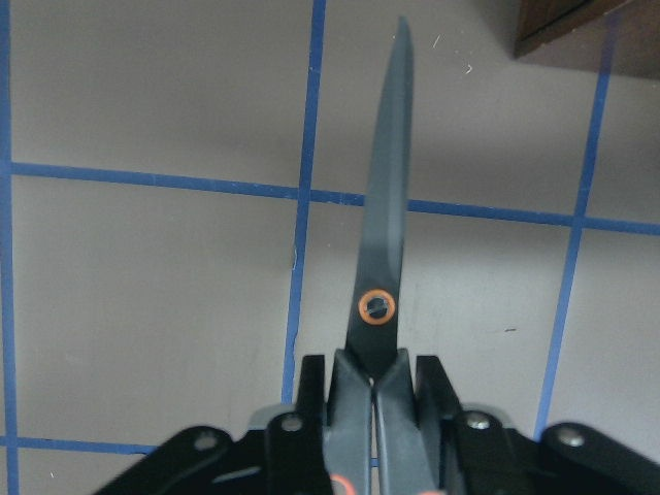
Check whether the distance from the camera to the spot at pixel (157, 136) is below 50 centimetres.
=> yes
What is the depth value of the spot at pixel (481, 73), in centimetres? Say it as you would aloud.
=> thirty-eight centimetres
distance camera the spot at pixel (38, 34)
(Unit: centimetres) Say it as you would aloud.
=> thirty-six centimetres
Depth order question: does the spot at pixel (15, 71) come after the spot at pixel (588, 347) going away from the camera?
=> no
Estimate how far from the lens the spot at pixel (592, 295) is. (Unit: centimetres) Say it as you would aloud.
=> forty-three centimetres
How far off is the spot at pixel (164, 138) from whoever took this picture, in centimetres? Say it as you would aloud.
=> thirty-eight centimetres
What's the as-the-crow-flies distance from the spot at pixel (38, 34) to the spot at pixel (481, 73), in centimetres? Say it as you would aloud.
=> thirty-four centimetres
